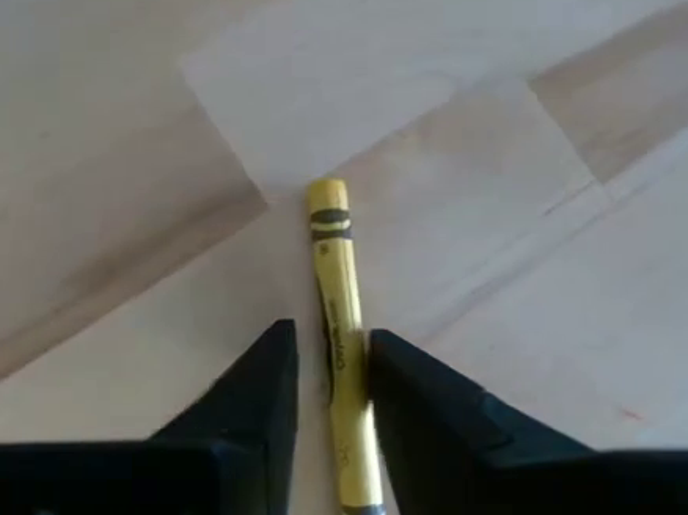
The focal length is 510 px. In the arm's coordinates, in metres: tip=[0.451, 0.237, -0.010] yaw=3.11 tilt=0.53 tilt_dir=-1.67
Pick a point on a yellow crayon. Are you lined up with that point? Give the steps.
Yellow crayon: pixel (340, 330)
Where the gripper would land: (344, 344)
Offset right in the image ≈ -0.003 m
Offset up in the image ≈ 0.003 m
Image right, in the arm's axes = (cos(yaw), sin(yaw)) = (cos(3.11), sin(3.11)) = (-1.000, 0.032)
Image up, in the arm's axes = (-sin(yaw), cos(yaw)) = (-0.032, -1.000)
Move = offset right · image right + offset up · image up = -0.003 · (-1.000, 0.032) + 0.003 · (-0.032, -1.000) = (0.003, -0.003) m
New position = tip + move = (0.451, 0.237) + (0.003, -0.003) = (0.454, 0.234) m
Distance to move = √(0.003² + (-0.003)²) = 0.004 m
Lined up (within 0.02 m)? 0.004 < 0.02, so yes
